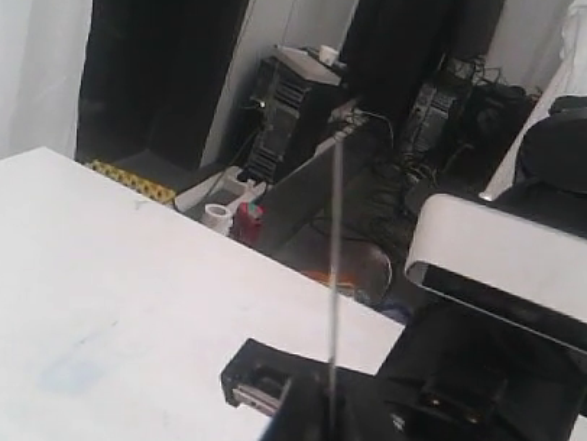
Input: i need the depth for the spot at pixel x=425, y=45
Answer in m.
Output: 3.55 metres
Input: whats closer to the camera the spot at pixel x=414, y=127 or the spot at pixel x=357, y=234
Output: the spot at pixel x=357, y=234
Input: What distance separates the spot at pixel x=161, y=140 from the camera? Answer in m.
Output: 2.62 metres
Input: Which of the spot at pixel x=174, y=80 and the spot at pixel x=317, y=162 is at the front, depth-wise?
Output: the spot at pixel x=174, y=80
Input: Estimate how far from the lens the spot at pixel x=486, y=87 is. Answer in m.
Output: 3.60 metres
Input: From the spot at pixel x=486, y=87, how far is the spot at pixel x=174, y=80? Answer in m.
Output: 1.78 metres
